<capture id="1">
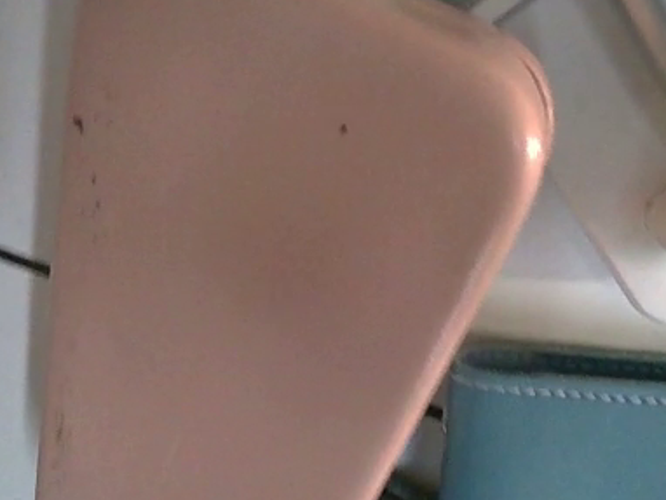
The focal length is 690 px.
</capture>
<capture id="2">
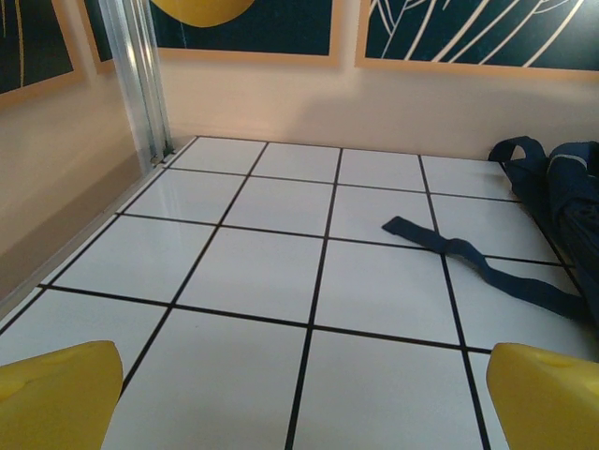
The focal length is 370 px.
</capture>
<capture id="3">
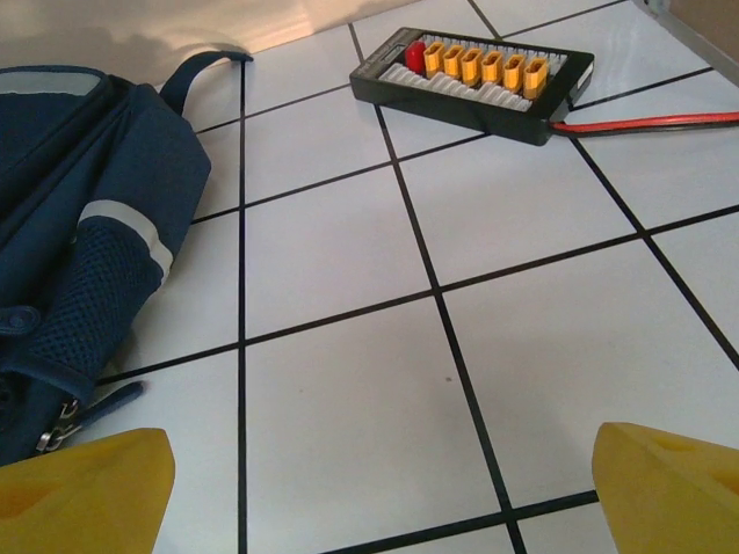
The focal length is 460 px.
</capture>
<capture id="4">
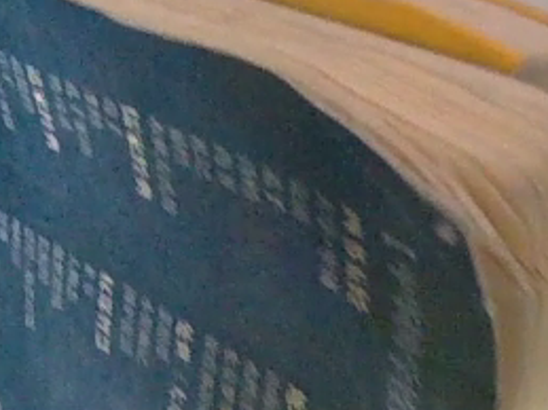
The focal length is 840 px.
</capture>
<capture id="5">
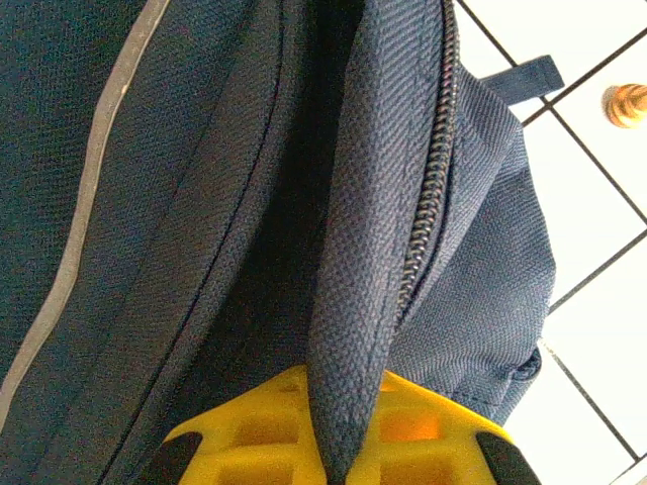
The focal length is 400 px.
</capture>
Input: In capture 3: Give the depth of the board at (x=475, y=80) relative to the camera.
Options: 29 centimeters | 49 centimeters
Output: 29 centimeters
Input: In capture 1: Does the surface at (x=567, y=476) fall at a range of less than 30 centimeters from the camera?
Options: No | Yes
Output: Yes
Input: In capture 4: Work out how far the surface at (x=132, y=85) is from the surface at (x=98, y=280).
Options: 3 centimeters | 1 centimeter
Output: 3 centimeters
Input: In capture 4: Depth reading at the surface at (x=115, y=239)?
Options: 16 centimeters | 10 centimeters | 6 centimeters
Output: 10 centimeters
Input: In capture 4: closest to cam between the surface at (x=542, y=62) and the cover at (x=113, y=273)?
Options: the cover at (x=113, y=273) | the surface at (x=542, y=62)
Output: the surface at (x=542, y=62)
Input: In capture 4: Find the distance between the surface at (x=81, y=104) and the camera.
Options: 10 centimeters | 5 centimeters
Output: 10 centimeters
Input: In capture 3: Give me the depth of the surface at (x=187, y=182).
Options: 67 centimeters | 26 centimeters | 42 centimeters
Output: 26 centimeters
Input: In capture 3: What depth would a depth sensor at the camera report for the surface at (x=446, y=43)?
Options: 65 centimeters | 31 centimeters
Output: 31 centimeters
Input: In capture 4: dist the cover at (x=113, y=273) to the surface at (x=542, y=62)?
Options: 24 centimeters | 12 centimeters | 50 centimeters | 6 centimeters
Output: 6 centimeters
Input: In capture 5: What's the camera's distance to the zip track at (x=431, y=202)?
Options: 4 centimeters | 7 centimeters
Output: 7 centimeters
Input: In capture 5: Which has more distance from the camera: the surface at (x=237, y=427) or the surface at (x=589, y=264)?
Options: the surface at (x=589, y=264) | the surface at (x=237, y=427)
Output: the surface at (x=589, y=264)
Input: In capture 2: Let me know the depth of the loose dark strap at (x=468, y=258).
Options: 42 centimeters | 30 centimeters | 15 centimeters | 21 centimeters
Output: 30 centimeters
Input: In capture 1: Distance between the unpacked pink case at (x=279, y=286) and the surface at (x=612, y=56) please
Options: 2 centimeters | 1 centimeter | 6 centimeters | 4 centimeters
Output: 6 centimeters
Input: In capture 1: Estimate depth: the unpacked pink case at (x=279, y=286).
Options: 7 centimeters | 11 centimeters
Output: 11 centimeters
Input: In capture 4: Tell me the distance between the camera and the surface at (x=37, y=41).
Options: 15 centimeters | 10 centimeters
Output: 10 centimeters
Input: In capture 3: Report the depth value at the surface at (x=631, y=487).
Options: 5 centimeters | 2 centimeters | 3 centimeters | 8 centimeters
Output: 8 centimeters
